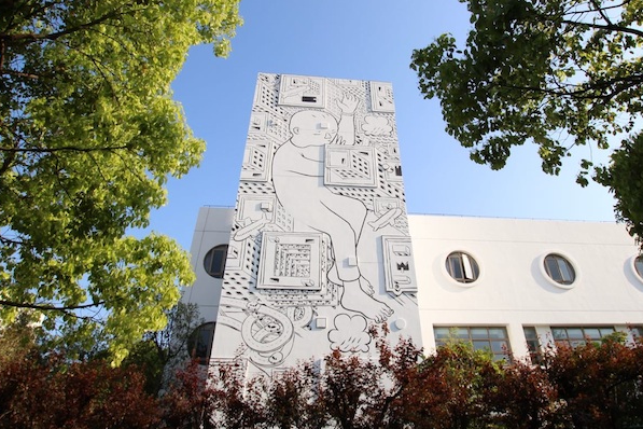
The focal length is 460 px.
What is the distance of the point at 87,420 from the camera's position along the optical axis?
372 inches

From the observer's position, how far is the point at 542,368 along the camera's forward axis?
30.4 feet

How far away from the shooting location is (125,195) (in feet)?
22.7

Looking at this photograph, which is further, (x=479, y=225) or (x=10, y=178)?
(x=479, y=225)

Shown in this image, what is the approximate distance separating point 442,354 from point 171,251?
5.86m

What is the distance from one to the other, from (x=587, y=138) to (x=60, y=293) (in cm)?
841

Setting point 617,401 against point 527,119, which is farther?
point 617,401

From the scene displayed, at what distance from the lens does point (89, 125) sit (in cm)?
648

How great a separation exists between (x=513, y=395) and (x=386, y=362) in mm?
2498

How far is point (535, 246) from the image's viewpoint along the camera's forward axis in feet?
58.4

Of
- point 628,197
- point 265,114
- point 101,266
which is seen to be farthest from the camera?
point 265,114

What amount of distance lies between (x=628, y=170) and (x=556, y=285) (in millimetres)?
12476

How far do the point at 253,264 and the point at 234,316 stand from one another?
5.67 ft

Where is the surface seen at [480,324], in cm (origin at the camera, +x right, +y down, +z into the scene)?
(573, 394, 1607)

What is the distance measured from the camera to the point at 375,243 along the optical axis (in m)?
15.5

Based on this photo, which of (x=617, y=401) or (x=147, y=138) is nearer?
(x=147, y=138)

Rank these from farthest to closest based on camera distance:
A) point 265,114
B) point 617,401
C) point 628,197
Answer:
1. point 265,114
2. point 617,401
3. point 628,197

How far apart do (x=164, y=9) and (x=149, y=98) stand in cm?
149

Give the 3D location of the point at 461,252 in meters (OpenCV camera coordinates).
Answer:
(5.46, 1.47, 17.36)

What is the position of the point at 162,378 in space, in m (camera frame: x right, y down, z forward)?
(-5.14, 5.35, 15.68)

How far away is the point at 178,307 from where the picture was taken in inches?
661

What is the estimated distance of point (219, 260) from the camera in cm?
1812

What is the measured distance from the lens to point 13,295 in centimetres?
700
